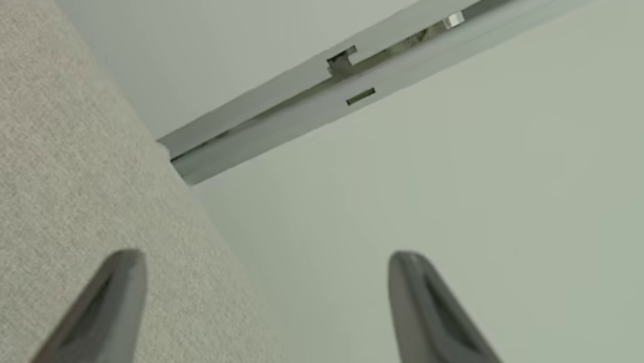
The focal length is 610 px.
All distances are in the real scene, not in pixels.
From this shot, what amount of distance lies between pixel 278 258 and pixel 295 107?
22.2cm

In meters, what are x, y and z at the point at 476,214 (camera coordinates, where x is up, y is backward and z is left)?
(-0.045, -0.812, -0.199)

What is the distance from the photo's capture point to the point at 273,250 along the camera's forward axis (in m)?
0.827

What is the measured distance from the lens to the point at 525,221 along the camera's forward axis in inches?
32.27

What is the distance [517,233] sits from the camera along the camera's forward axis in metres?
0.827

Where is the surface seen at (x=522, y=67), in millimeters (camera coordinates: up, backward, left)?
(126, -718, -222)

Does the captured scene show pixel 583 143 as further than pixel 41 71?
Yes

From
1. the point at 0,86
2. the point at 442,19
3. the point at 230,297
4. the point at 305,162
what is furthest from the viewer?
the point at 305,162

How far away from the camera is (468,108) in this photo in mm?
741

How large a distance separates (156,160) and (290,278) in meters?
0.469

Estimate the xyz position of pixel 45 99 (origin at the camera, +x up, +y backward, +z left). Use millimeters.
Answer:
(43, -305, 144)

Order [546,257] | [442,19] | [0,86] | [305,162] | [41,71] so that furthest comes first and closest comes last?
[546,257] > [305,162] > [442,19] > [41,71] > [0,86]

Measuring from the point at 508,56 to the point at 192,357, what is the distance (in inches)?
20.91

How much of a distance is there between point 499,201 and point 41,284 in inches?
26.02

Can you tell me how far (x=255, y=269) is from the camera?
0.838 m

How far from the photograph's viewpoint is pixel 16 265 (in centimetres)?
23.0

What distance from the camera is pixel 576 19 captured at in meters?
0.694

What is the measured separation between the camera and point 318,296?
87.0 cm

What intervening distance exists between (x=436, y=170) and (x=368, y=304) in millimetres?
229

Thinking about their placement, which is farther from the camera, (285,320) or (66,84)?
(285,320)

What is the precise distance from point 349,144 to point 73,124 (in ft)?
1.533

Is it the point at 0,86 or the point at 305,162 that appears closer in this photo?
the point at 0,86

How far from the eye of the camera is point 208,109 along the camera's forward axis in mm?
720
